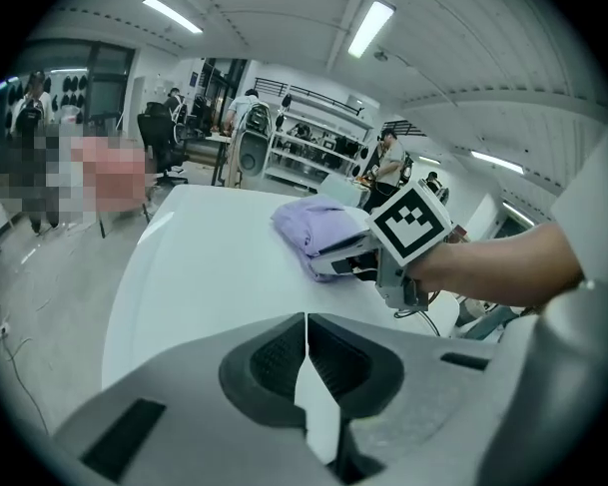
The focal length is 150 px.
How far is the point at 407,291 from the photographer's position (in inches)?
6.66

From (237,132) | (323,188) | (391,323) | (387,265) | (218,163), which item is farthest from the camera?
(323,188)

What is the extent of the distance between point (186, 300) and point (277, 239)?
0.662 feet

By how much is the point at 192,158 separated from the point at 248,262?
13.067 ft

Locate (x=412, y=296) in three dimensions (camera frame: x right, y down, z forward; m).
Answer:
(0.142, 0.071, 0.166)

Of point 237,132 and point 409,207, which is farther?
point 237,132

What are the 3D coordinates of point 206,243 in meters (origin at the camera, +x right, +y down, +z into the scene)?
(-0.175, 0.001, 0.242)

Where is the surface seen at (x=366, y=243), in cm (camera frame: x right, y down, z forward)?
(7.9, 0.1, 18.1)

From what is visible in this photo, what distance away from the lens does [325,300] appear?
0.772ft

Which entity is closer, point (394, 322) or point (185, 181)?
point (394, 322)

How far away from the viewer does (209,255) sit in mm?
224

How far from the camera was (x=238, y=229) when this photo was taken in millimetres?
303

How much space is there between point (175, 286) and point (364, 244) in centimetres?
25.9

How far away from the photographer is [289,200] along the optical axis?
1.711 feet

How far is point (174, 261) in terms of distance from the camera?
0.620ft

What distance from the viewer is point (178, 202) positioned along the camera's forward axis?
29.9cm

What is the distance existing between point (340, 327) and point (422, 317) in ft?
1.07

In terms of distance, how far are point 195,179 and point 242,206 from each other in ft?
8.32

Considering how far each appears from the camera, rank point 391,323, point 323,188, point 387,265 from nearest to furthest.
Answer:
point 387,265
point 391,323
point 323,188

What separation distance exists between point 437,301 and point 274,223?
0.50 m

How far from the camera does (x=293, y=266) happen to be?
270mm

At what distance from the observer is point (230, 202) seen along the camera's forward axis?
0.38m

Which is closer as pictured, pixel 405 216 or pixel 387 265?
pixel 405 216
